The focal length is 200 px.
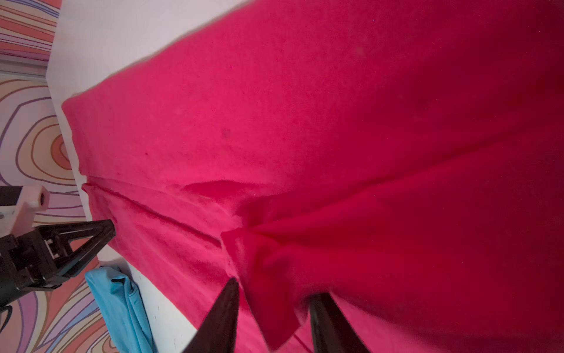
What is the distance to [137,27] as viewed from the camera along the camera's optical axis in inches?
6.74

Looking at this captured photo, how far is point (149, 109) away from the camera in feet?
0.55

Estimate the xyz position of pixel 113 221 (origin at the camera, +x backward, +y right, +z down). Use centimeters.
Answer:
(-32.0, -26.2, 7.1)

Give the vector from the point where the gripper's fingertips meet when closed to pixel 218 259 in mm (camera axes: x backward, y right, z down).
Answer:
(-61, -43, 12)

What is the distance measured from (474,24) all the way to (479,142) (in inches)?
1.25

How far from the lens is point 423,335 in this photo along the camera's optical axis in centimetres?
8.3

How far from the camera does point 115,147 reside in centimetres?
24.2

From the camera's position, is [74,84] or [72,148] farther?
[72,148]

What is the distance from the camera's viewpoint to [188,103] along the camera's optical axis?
13.4 centimetres

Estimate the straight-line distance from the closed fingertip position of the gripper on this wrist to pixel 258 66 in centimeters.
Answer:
9.9

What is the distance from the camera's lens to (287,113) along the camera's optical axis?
9.3 cm

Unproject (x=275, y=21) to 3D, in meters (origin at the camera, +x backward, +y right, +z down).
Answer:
(-0.088, 0.001, -0.063)

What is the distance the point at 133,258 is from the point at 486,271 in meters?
0.38

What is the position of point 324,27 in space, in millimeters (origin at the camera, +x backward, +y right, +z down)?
(-78, 20, -54)

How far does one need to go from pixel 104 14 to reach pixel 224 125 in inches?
8.74

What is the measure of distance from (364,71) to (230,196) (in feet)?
0.30

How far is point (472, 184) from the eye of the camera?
6.5 centimetres

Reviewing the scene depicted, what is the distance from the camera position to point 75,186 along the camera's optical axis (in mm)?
531

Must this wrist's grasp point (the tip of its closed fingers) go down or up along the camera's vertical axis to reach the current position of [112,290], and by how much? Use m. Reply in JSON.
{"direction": "down", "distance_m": 0.135}

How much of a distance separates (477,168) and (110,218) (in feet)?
1.44

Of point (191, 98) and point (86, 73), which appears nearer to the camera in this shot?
point (191, 98)

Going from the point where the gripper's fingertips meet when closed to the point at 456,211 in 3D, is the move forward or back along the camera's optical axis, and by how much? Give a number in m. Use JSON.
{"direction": "back", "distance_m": 0.025}

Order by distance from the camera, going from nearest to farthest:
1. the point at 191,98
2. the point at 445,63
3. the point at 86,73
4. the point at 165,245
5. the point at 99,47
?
the point at 445,63
the point at 191,98
the point at 165,245
the point at 99,47
the point at 86,73

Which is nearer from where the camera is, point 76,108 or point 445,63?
point 445,63

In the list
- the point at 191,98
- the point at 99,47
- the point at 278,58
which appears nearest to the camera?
the point at 278,58

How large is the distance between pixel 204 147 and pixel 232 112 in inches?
1.28

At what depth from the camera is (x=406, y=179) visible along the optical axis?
7.5cm
